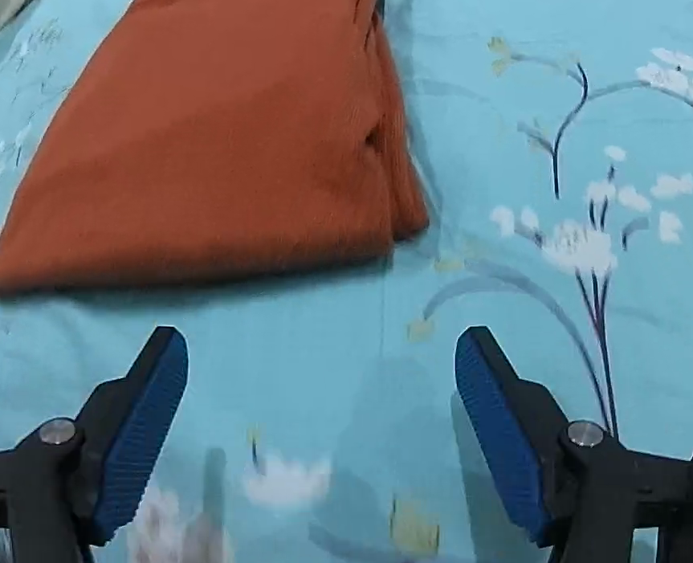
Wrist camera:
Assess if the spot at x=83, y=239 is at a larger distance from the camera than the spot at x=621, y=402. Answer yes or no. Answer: yes
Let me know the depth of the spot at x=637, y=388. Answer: Somewhere near 119 mm.
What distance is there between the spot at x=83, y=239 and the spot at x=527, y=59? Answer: It comes to 237 mm.
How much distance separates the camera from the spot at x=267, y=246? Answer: Looks like 181 mm.
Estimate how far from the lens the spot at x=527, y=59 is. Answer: Maybe 219 mm.
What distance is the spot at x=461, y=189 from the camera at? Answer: The camera is 182 mm from the spot at x=461, y=189.
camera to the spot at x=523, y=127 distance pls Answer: It's 191 mm away.
